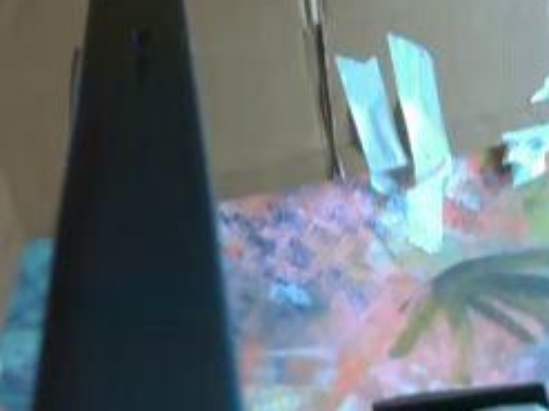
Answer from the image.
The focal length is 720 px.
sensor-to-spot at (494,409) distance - 532 millimetres.
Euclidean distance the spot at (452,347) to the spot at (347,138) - 419 millimetres.
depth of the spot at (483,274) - 1158 millimetres.
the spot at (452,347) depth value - 1213 millimetres.
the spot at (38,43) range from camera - 872 millimetres.
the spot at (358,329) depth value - 1164 millimetres.
